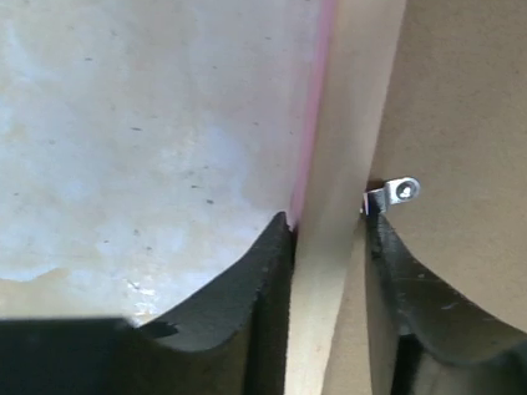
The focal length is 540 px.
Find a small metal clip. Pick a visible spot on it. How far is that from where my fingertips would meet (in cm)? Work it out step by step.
Where the fingertips would meet: at (330, 228), depth ≈ 14.9 cm
Small metal clip: at (400, 190), depth ≈ 15.3 cm
Forward = object depth - fingertip depth = 15.3 - 14.9 = 0.4 cm
Right of the fingertips ≈ 2.0 cm
Down from the fingertips ≈ -1.0 cm
Distance = √(forward² + right² + down²) = √(0.4² + 2.0² + (-1.0)²) = 2.3 cm
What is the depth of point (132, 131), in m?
0.139
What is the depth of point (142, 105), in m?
0.136
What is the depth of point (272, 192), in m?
0.153
